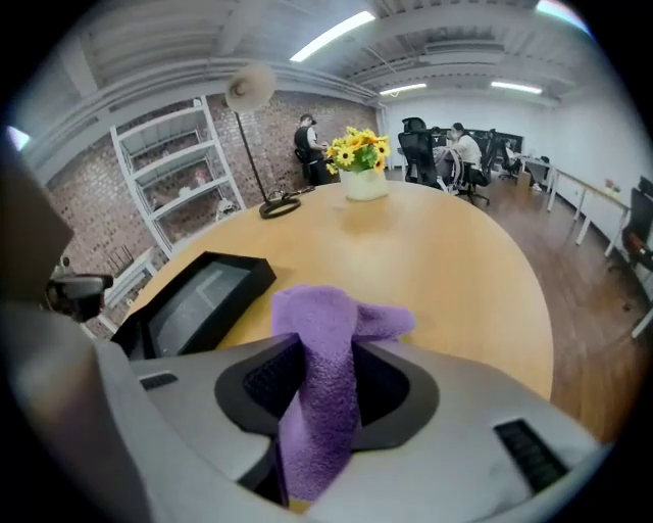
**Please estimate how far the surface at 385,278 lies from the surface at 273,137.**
Around 308.4 cm.

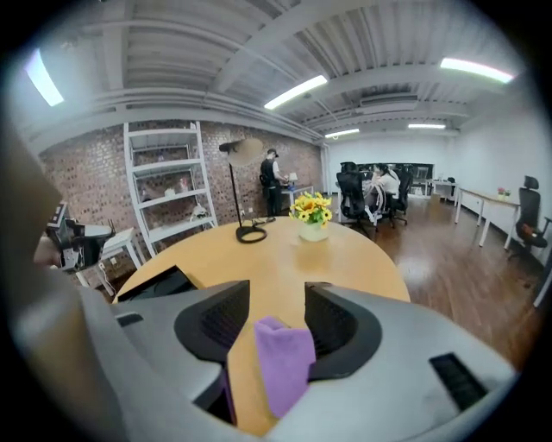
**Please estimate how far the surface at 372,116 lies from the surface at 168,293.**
Around 475.6 cm.

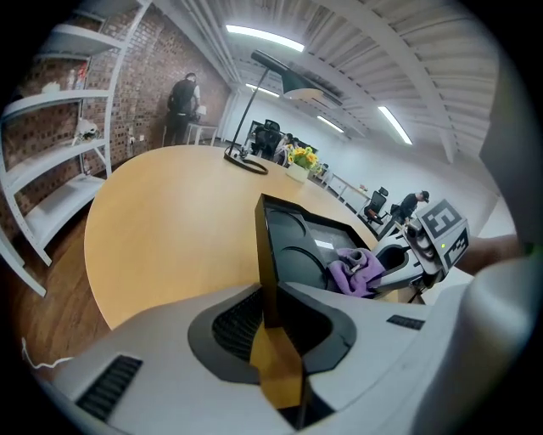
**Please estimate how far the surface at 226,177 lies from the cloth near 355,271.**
Around 38.5 cm.

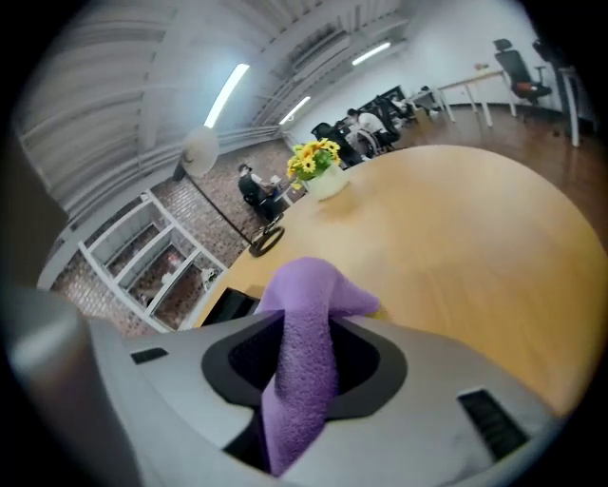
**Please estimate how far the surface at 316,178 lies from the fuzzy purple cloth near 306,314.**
Around 37.7 cm.

